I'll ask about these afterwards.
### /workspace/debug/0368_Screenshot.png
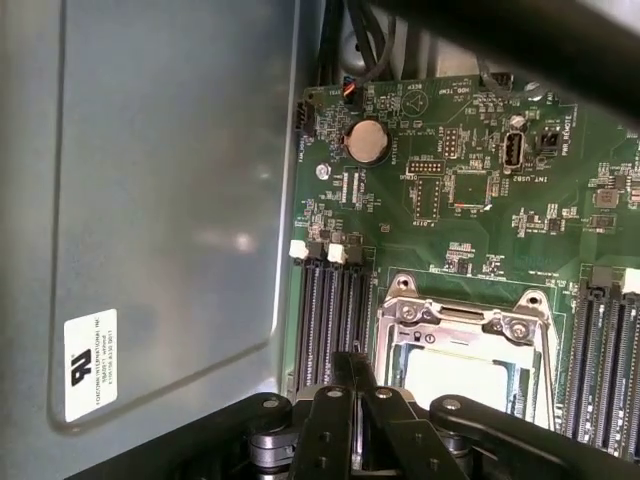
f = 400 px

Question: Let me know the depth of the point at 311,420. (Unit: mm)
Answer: 97 mm

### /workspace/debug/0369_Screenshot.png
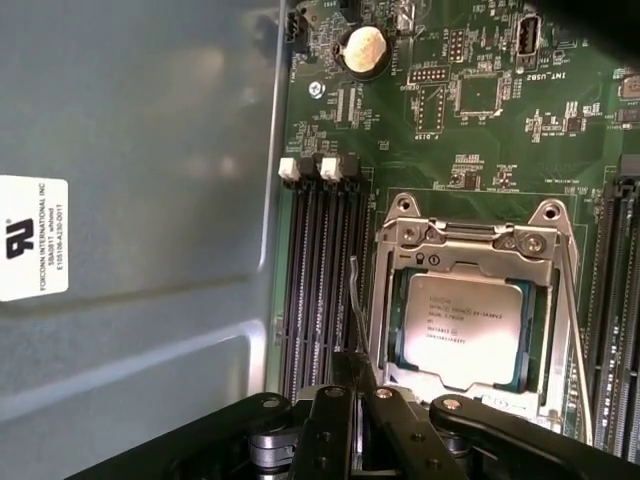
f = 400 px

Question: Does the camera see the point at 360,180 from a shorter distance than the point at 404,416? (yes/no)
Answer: no

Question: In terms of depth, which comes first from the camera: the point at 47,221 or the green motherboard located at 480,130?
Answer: the point at 47,221

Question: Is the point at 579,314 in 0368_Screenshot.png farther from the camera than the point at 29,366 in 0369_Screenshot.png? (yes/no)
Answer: yes

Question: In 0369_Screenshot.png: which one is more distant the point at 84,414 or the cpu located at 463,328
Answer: the cpu located at 463,328

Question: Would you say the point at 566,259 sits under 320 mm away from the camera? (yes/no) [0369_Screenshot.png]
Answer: yes

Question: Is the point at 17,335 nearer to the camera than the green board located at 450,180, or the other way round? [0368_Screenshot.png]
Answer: the point at 17,335

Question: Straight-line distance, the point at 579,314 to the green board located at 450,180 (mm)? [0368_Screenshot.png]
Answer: 75 mm

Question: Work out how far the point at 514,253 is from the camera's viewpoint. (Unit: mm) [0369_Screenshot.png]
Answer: 145 mm

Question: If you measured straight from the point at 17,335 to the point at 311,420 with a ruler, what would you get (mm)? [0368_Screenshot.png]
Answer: 76 mm

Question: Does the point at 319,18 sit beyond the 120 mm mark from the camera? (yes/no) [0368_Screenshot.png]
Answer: yes

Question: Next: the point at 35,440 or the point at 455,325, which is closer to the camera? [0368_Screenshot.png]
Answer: the point at 35,440

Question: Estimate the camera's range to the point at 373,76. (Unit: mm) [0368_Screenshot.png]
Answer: 191 mm

